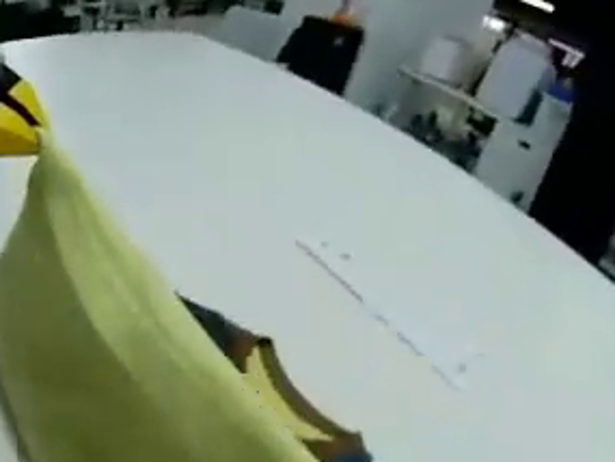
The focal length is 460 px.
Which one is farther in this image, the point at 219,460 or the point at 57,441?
the point at 57,441

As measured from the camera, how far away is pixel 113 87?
37.88 inches

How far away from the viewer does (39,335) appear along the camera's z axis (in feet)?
0.723

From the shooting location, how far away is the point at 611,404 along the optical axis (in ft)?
1.496

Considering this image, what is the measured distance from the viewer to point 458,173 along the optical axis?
101.6 cm

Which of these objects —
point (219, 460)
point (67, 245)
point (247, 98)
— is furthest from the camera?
point (247, 98)

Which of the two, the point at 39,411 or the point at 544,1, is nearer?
the point at 39,411

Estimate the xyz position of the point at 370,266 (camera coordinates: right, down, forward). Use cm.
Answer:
(7.7, 4.4, 56.2)

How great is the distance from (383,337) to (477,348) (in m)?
0.121

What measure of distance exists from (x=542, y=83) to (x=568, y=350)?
6.962 ft

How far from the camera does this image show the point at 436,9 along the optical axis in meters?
2.848

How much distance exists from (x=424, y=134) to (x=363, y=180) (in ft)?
7.451

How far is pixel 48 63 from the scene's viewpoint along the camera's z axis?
1.093m

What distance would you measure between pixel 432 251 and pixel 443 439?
335 millimetres

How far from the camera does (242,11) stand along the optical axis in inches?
69.24

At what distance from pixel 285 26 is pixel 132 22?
408.5 centimetres

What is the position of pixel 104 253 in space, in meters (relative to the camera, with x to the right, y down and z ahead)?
(-0.093, 0.005, 0.196)

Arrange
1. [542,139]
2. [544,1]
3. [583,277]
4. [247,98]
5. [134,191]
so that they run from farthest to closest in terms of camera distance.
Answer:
[544,1], [542,139], [247,98], [583,277], [134,191]

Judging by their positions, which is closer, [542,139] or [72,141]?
[72,141]

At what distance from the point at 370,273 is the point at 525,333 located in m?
0.219

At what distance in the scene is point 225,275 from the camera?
477 millimetres

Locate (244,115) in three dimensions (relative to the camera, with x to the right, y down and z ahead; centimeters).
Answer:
(-13.5, -24.8, 94.6)

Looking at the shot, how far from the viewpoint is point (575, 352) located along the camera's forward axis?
1.747 feet
